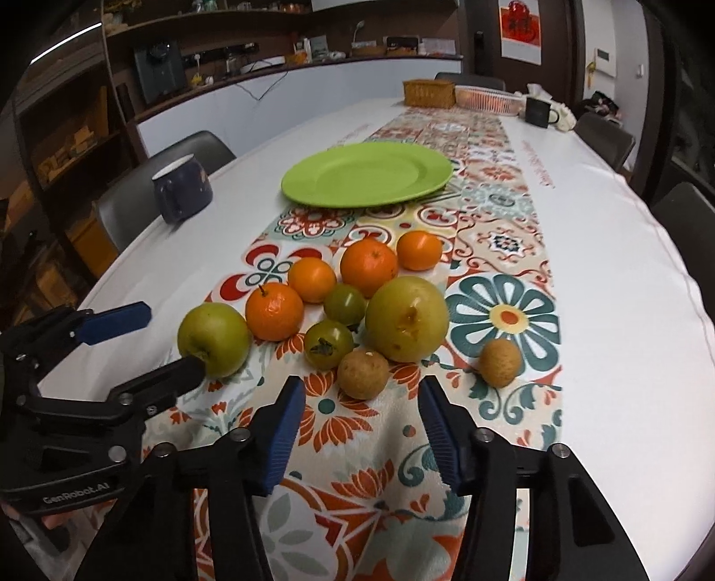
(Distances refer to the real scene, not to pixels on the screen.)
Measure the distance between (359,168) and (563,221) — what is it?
27.6 cm

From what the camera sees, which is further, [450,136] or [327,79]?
[327,79]

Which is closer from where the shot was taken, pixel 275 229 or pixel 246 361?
pixel 246 361

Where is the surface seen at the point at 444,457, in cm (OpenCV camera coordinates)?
(2.7, 4.9, 7.9)

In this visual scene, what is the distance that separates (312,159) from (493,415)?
0.39 m

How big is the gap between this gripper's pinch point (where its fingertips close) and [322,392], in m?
0.04

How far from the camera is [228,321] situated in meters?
0.15

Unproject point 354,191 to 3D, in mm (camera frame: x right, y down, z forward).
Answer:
(-8, -138, 306)

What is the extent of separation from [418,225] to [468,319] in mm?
117

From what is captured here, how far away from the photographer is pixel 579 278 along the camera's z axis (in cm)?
19.1

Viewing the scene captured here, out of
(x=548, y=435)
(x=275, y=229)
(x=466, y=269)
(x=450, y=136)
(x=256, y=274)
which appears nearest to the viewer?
(x=548, y=435)

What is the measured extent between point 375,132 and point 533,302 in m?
0.51

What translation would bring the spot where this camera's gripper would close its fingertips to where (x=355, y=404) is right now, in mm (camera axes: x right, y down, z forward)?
(-5, 18, 21)

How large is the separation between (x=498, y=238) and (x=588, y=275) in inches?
3.87

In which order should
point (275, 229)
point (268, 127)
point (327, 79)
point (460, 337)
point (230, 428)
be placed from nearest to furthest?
point (230, 428), point (460, 337), point (275, 229), point (268, 127), point (327, 79)

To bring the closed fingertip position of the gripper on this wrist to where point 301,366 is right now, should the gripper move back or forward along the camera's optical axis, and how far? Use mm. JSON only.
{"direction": "forward", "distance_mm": 41}

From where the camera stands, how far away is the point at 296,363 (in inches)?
6.77

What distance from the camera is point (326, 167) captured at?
360mm

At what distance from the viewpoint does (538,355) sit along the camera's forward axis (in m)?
0.15

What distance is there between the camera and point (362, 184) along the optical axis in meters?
0.31

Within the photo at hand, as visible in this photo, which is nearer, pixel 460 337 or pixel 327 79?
pixel 460 337

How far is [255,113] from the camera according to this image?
1.01 metres

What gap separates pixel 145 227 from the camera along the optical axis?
0.39 metres

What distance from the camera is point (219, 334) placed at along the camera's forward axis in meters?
0.14

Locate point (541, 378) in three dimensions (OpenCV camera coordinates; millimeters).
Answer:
(113, 44, 143)

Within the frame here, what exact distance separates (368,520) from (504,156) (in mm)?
520

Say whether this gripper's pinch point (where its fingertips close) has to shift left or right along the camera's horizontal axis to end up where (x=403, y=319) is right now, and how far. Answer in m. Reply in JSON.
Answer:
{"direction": "right", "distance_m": 0.019}
